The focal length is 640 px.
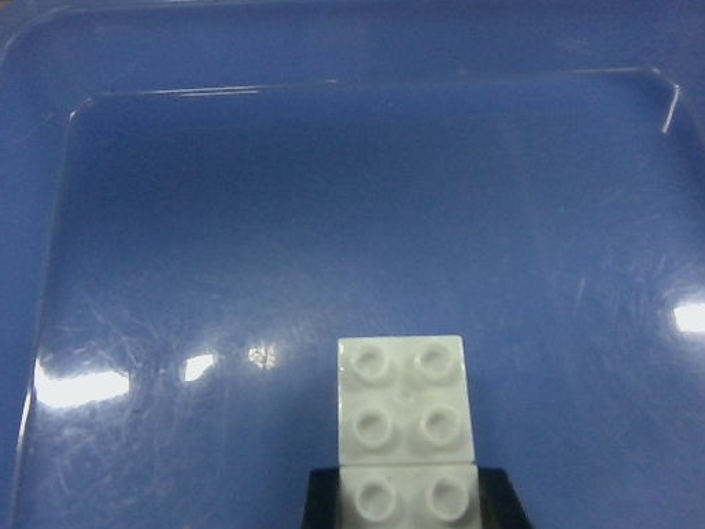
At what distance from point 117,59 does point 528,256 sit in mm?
152

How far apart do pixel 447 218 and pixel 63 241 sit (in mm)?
121

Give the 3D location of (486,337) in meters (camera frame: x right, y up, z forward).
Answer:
(0.039, -0.022, 0.186)

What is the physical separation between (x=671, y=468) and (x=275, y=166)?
0.490 ft

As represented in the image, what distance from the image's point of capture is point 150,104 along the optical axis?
8.94 inches

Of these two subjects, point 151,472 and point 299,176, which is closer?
point 151,472

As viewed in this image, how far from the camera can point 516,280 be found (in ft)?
0.64

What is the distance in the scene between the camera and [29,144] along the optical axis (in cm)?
20.5

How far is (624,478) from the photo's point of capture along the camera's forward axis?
167 millimetres

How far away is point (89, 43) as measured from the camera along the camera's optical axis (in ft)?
0.70

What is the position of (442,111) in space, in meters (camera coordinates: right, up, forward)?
(0.032, 0.055, 0.229)

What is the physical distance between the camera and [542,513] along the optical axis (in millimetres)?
162

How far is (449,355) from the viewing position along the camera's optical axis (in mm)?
160

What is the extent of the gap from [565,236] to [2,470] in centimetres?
17.4

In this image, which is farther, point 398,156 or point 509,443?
point 398,156

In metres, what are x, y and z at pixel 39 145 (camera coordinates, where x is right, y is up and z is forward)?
(-0.102, 0.038, 0.209)

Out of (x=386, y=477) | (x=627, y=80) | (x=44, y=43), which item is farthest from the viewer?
(x=627, y=80)

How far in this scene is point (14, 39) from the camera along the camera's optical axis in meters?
0.20

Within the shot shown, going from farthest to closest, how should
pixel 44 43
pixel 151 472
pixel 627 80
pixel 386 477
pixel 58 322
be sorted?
pixel 627 80 → pixel 44 43 → pixel 58 322 → pixel 151 472 → pixel 386 477

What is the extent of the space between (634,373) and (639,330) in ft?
0.05

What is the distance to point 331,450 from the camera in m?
0.17

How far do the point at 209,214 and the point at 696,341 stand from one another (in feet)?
0.50

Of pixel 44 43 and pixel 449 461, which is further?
pixel 44 43
